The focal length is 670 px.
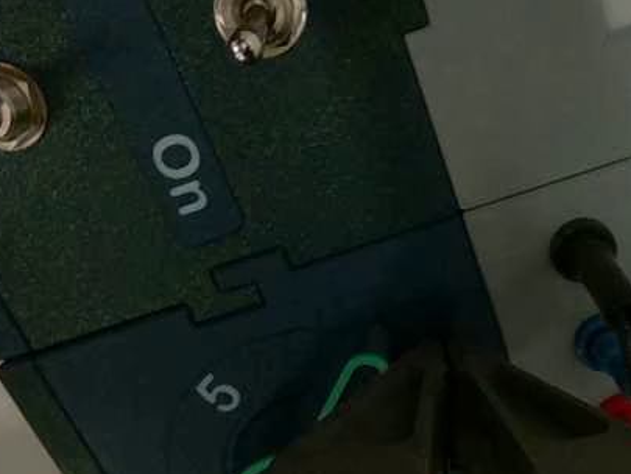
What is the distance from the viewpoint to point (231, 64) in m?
0.129

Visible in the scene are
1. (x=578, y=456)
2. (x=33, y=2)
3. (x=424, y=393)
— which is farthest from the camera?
(x=33, y=2)

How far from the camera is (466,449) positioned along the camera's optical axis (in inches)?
4.68

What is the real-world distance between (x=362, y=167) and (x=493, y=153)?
0.026 meters

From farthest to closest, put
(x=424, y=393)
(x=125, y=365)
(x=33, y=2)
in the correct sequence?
(x=125, y=365) > (x=33, y=2) > (x=424, y=393)

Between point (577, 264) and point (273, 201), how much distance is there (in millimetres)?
62

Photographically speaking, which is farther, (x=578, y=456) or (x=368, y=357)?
(x=368, y=357)

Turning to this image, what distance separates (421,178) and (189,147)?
0.046m

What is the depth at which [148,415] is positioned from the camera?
15.8cm

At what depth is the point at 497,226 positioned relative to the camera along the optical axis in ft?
0.437

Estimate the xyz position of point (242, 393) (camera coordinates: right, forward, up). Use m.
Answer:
(-0.016, 0.153, -0.035)

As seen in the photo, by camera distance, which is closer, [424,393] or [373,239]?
[424,393]

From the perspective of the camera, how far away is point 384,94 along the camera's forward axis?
0.127m

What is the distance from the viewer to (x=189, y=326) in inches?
5.86

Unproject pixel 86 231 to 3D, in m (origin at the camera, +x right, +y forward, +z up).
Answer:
(-0.046, 0.144, 0.001)

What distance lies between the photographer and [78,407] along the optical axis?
0.521ft

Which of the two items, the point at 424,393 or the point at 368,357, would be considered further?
the point at 368,357

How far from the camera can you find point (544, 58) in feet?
0.398

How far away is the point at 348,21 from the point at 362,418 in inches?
2.83

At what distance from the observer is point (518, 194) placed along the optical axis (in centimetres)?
13.1

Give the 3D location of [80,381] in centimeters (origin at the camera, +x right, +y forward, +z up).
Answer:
(-5.2, 15.6, -3.2)

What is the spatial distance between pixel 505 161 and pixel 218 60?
59 millimetres

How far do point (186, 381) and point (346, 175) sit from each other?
60 millimetres
